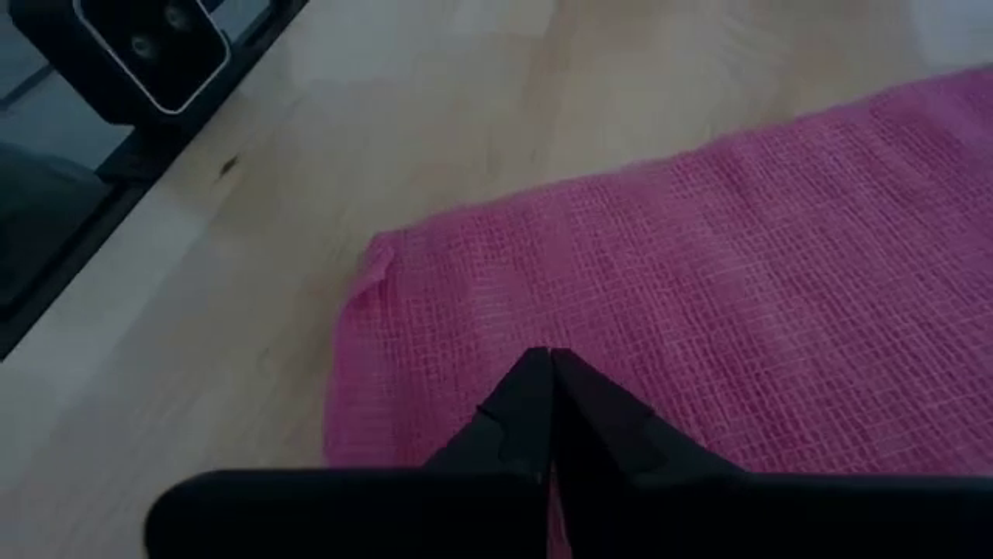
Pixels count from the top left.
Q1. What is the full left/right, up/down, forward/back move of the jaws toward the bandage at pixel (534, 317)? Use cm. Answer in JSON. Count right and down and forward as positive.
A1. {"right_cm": -0.2, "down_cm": -0.2, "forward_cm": 2.0}

